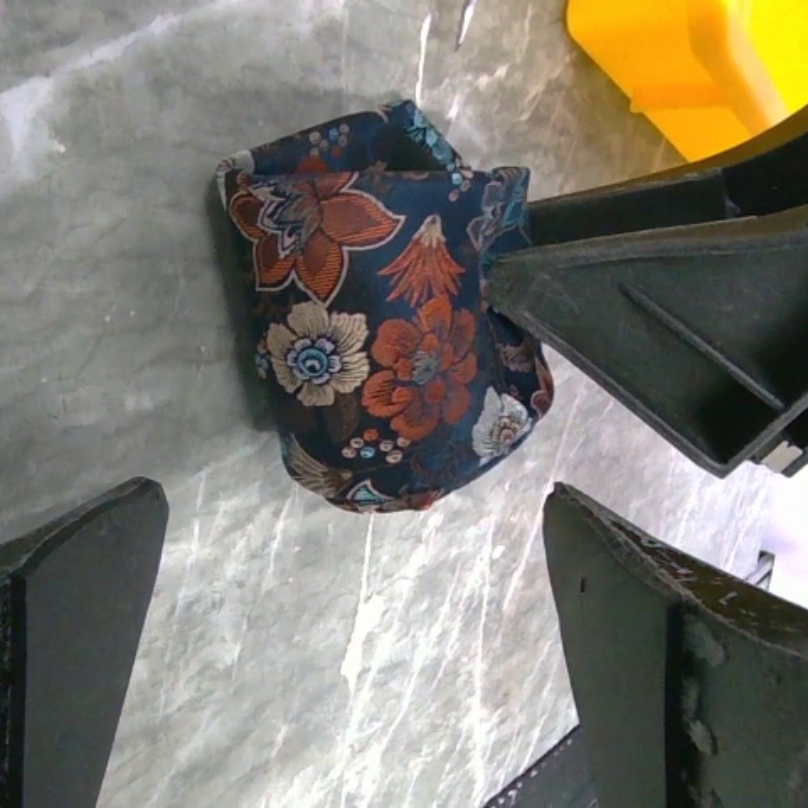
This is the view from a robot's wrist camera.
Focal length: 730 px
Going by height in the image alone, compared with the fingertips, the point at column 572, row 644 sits lower.
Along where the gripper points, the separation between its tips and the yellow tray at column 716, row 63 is 0.152m.
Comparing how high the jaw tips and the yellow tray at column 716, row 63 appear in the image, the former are lower.
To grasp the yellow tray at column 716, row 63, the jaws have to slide right.
